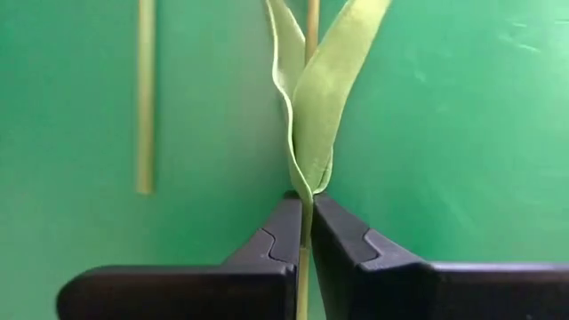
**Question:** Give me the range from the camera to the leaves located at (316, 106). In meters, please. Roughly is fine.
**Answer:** Estimated at 0.10 meters.

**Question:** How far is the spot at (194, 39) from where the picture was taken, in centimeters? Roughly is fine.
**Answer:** It's roughly 11 centimeters from the lens.

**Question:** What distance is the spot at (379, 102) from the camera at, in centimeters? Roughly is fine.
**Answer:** 11 centimeters or so.

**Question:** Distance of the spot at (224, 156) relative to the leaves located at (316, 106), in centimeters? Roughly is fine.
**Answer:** Somewhere around 4 centimeters.

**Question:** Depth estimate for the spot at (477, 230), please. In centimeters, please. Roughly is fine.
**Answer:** 11 centimeters from the camera.

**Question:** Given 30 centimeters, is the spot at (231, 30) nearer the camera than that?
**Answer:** Yes

